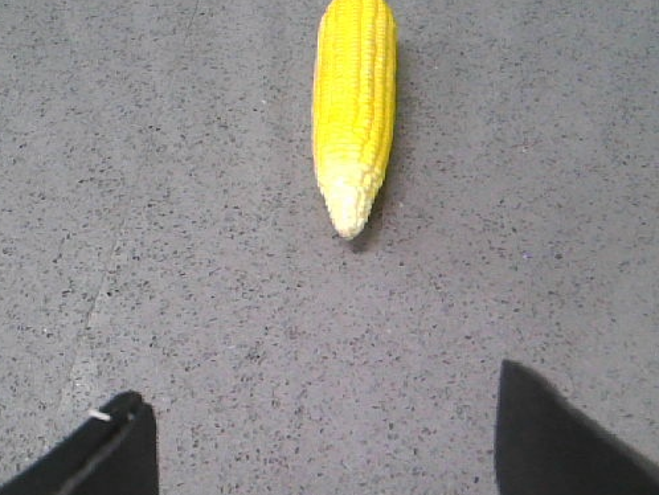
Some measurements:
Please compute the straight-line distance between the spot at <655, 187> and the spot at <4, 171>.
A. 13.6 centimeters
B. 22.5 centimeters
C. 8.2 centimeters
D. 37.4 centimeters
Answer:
D
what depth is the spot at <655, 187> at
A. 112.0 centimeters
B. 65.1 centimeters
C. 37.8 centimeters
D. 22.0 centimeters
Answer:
C
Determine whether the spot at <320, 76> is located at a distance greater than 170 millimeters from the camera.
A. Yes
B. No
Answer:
A
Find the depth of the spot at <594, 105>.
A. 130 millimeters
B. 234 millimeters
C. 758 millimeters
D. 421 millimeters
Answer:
D
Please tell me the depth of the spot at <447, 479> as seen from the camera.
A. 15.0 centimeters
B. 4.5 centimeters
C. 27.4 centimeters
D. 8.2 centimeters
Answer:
C
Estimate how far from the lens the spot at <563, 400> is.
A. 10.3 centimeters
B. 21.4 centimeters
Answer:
A
